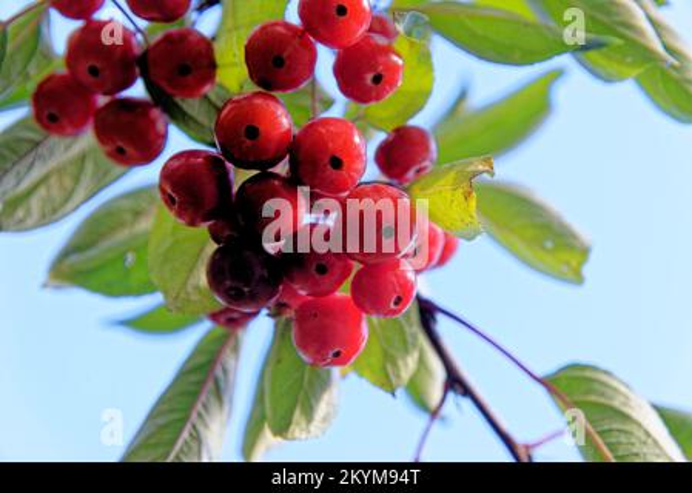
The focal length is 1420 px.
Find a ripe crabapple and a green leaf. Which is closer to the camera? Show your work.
Ripe crabapple: pixel (196, 187), depth ≈ 21.4 cm
Green leaf: pixel (615, 418), depth ≈ 25.0 cm
Compare the depths: 21.4 < 25.0
Answer: ripe crabapple
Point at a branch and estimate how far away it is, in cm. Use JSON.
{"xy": [466, 384], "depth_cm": 25.7}
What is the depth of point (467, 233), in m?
0.212
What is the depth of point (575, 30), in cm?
22.0
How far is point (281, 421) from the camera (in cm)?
24.6
